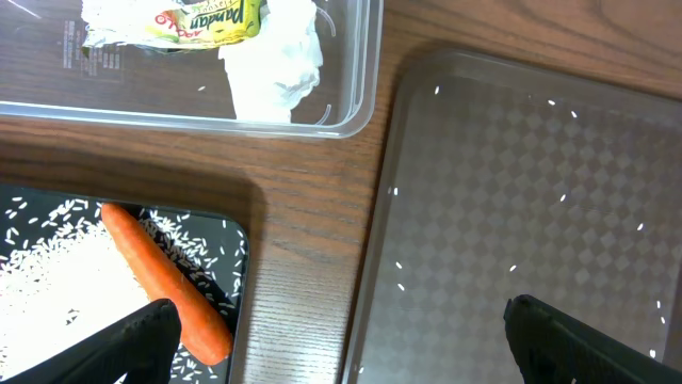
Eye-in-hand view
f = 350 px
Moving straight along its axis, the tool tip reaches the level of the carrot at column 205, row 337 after 104 millimeters.
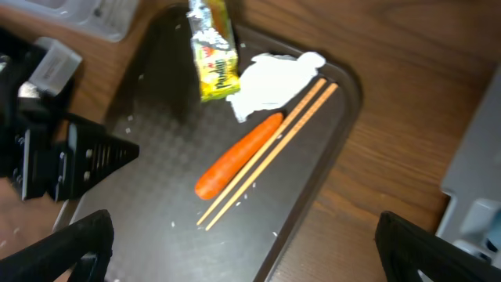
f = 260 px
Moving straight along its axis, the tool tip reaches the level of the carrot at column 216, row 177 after 187 millimeters.
